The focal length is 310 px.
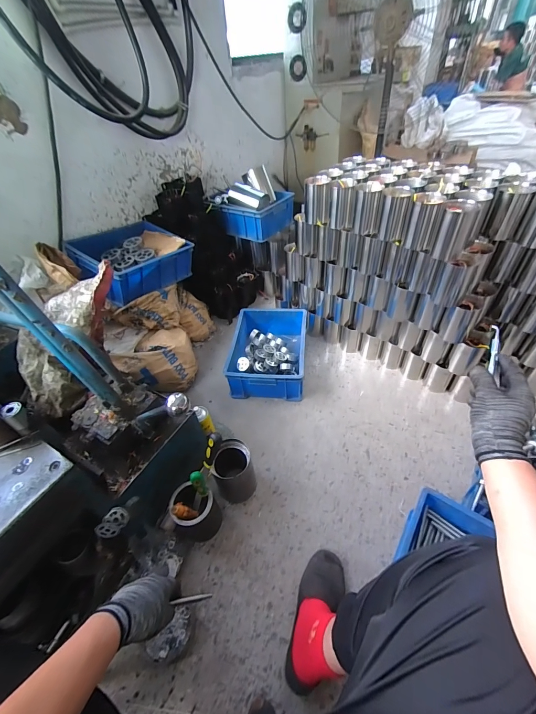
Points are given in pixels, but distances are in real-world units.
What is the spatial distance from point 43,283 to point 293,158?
179.9 cm

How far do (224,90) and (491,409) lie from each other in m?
1.826

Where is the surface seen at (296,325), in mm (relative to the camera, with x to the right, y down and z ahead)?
(131, -145, 1413)

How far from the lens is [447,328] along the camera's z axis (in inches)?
38.72

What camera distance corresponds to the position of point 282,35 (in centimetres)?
175.6

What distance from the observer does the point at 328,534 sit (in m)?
0.850

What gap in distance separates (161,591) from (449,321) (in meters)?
0.994

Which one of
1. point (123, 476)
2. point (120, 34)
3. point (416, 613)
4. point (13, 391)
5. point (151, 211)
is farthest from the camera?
point (151, 211)

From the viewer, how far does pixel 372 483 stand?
3.085 feet

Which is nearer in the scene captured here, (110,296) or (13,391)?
(13,391)

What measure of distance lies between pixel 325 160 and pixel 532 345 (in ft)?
5.611

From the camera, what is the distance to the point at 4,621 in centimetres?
62.4

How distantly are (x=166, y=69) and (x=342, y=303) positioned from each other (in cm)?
118.2

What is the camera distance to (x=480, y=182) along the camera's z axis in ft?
2.962

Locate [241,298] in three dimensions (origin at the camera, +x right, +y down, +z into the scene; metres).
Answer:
(-0.130, -0.286, 1.513)

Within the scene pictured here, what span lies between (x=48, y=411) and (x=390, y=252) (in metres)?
1.082

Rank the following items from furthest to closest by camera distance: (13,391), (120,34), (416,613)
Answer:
(120,34)
(13,391)
(416,613)

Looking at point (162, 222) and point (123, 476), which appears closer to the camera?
point (123, 476)

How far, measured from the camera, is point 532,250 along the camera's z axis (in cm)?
88.9

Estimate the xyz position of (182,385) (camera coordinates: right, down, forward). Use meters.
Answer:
(-0.338, 0.111, 1.220)

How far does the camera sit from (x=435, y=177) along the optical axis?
37.28 inches

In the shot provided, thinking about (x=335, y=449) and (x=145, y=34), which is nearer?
(x=335, y=449)

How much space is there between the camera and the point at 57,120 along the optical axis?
3.292ft
